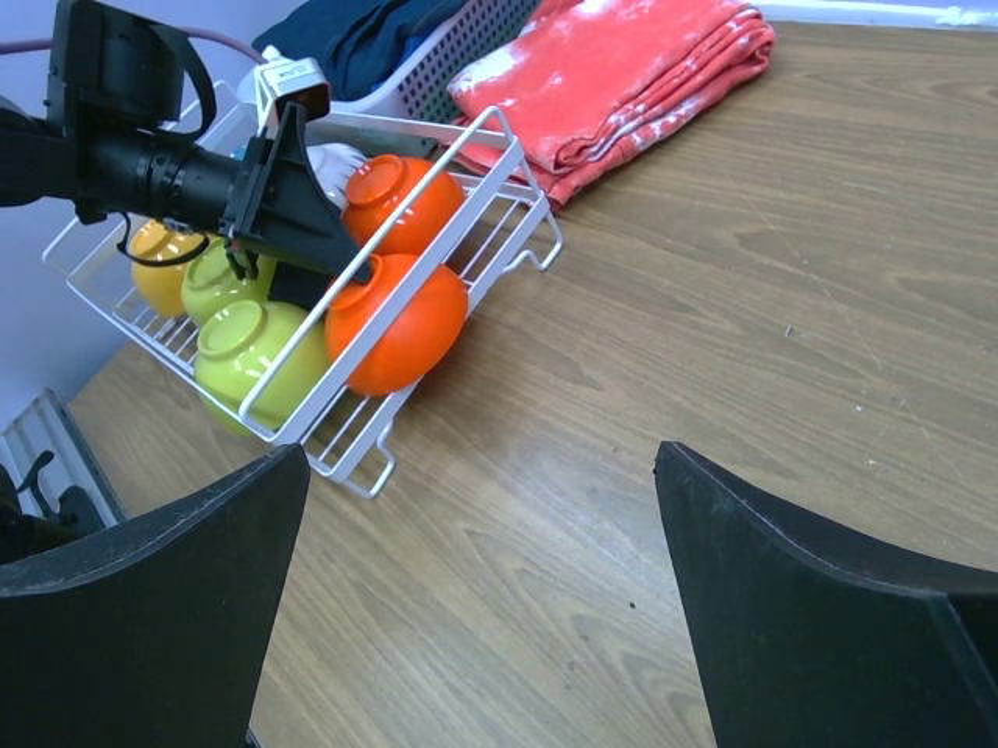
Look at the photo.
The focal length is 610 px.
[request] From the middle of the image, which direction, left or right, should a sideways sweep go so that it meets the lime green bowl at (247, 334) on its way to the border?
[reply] left
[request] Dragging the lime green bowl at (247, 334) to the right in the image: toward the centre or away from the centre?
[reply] toward the centre
